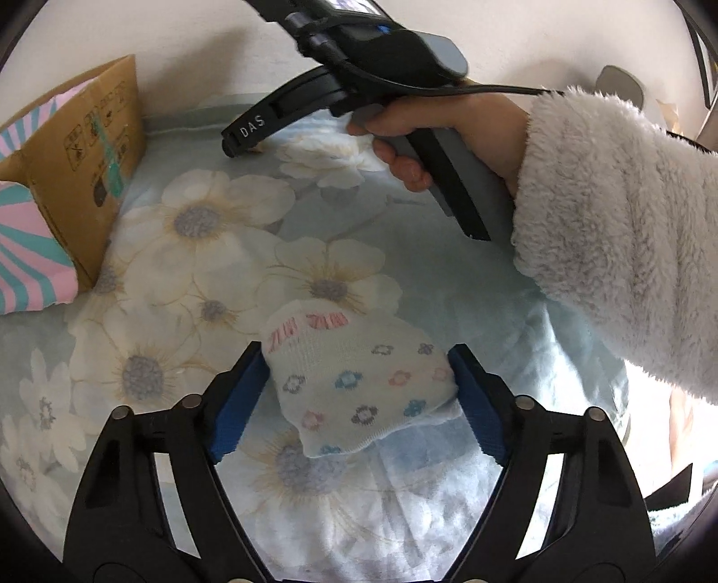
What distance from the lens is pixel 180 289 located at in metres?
0.141

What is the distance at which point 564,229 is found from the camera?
3.97 inches

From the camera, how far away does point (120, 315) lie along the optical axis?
121 millimetres

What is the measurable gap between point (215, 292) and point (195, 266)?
25 millimetres

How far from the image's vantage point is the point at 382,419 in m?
0.090

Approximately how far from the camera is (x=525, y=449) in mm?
53

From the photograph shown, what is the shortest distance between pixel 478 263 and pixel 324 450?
0.166m

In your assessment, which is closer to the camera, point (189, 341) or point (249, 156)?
point (189, 341)

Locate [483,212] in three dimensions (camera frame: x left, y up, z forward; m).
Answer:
(-0.069, 0.042, 0.136)

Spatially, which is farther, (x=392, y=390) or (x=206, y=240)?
(x=206, y=240)

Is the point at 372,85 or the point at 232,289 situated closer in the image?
the point at 372,85

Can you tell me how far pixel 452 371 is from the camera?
0.334ft

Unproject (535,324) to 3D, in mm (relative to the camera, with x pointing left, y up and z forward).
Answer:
(-135, -27, 178)

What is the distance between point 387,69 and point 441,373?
0.131 meters

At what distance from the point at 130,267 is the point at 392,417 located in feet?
0.592

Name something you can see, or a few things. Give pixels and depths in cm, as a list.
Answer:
- floral bedsheet (202, 250): 15.8 cm
- white sock (354, 385): 9.6 cm

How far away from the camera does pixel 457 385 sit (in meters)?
0.099

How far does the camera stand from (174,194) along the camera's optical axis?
176 mm
